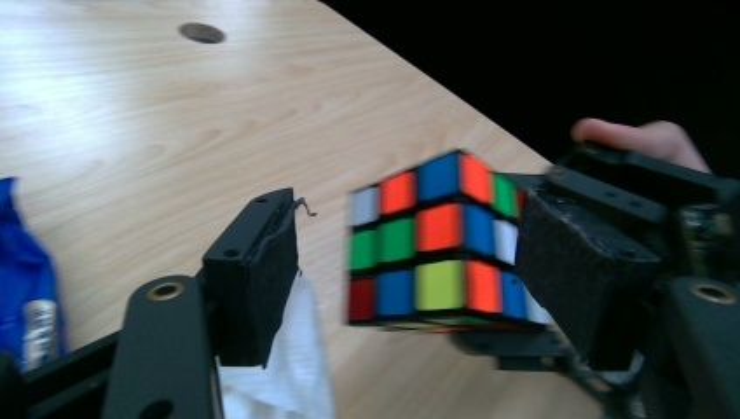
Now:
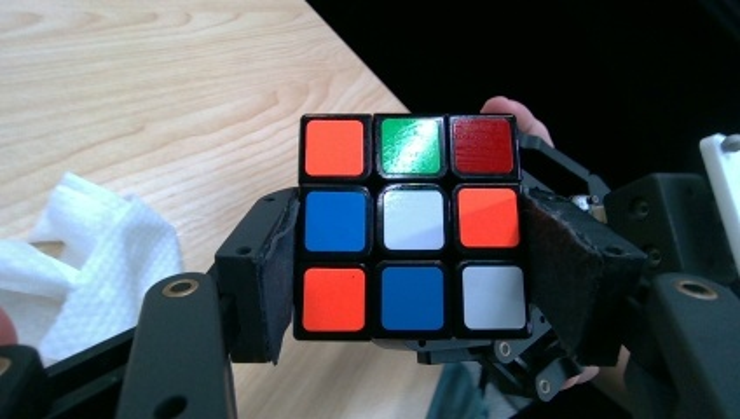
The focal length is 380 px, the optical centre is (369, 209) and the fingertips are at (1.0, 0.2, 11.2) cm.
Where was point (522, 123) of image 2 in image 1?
[615, 140]
